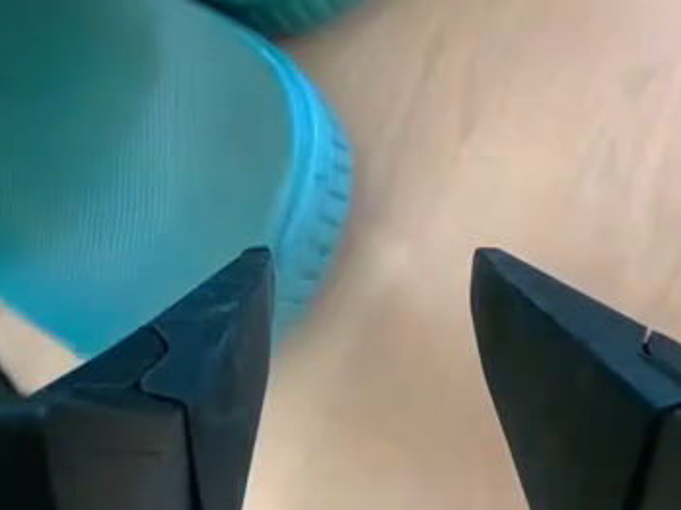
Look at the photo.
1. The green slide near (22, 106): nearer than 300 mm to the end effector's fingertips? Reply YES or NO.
YES
